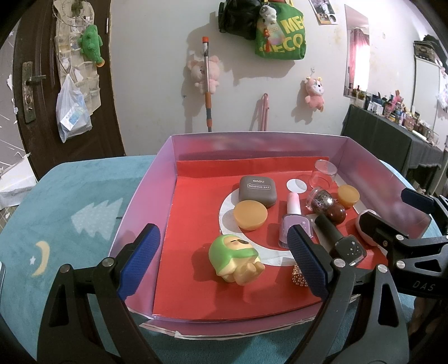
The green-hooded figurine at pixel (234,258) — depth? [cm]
11.8 centimeters
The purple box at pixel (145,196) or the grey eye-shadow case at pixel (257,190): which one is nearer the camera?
The purple box
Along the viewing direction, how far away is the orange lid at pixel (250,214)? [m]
0.183 meters
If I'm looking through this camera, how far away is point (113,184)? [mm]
255 millimeters
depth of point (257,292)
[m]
0.123 meters
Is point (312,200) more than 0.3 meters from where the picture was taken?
No
